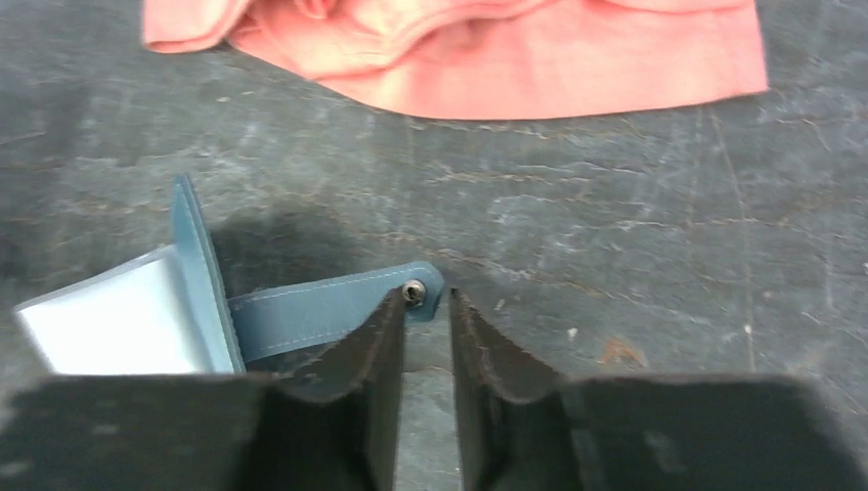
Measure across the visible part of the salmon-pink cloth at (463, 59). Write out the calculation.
Actual span ≈ 21.0 cm
Opposite edges: (264, 59), (763, 59)
Span in pixels = 763 − 264 = 499 px
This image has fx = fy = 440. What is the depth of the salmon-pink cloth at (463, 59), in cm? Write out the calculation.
Distance from the camera = focal length × actual span ÷ span in pixels = 440 × 21.0 ÷ 499 = 18.5 cm
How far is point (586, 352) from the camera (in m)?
0.19
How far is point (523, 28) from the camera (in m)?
0.19
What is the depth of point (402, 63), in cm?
17.9
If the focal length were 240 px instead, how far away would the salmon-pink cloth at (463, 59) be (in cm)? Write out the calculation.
Distance from the camera = focal length × actual span ÷ span in pixels = 240 × 21.0 ÷ 499 = 10.1 cm
